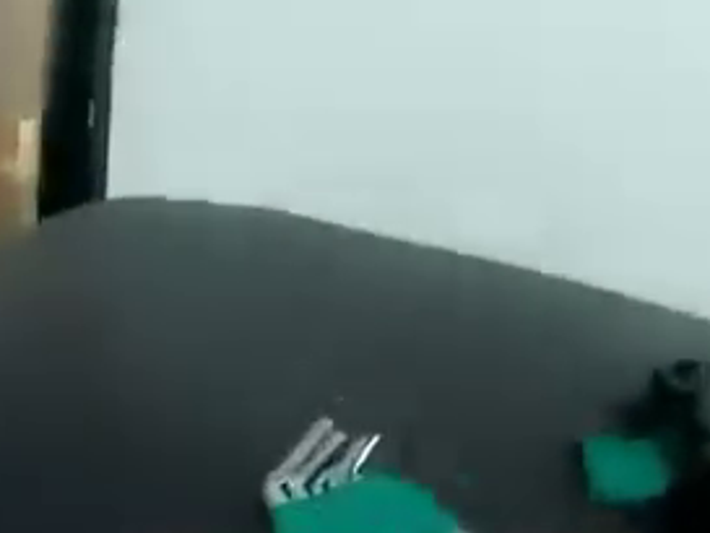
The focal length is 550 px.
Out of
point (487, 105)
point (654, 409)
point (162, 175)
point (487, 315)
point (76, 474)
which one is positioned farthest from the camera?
point (162, 175)

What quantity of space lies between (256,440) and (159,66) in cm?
44.2

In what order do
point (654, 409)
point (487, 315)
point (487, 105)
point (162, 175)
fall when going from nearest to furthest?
1. point (654, 409)
2. point (487, 315)
3. point (487, 105)
4. point (162, 175)

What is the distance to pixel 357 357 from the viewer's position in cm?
26.5

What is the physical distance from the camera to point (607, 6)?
16.23 inches

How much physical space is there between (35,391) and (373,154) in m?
0.370

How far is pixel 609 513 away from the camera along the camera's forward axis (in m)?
0.173

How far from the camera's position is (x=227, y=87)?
1.639 feet

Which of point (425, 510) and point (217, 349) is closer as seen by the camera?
point (425, 510)

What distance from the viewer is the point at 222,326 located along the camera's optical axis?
0.274 meters

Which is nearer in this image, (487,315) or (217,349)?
(217,349)

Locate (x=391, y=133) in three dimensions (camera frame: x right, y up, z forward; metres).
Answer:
(0.033, 0.119, 0.486)

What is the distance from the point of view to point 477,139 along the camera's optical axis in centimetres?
47.3

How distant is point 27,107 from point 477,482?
52.6 centimetres

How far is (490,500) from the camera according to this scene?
0.578 ft

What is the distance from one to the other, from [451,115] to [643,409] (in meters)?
0.306

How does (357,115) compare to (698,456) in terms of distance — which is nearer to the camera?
(698,456)

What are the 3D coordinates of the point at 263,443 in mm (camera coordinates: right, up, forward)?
(-33, -63, 188)

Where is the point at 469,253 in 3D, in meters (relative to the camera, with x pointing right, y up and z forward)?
(0.106, 0.013, 0.503)

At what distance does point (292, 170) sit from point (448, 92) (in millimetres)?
161

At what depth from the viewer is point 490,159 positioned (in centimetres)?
47.6

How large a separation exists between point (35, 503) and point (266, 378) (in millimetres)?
116

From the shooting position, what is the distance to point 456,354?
0.286 meters
